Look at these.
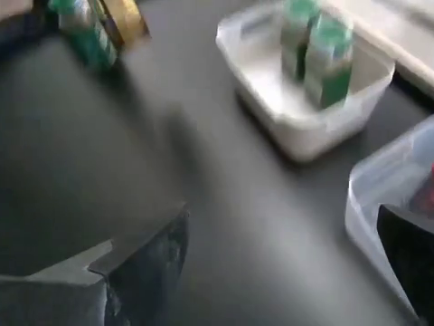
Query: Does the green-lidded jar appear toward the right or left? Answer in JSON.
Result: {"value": "right"}
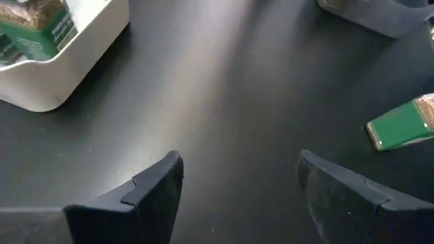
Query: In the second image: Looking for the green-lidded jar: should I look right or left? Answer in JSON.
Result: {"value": "right"}
